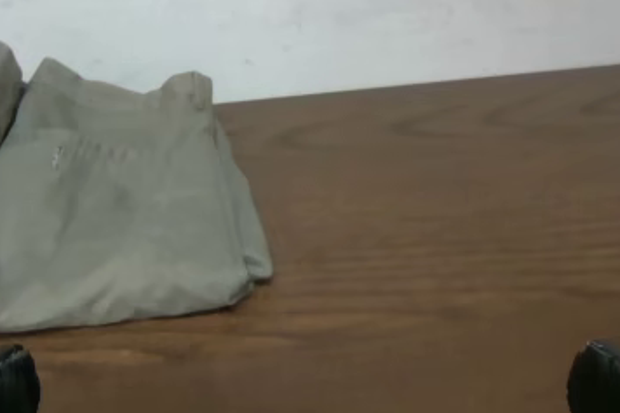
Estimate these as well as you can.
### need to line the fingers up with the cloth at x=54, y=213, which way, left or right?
Left.

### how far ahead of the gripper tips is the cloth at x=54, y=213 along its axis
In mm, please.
About 262 millimetres.

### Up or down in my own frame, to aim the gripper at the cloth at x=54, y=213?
Down.

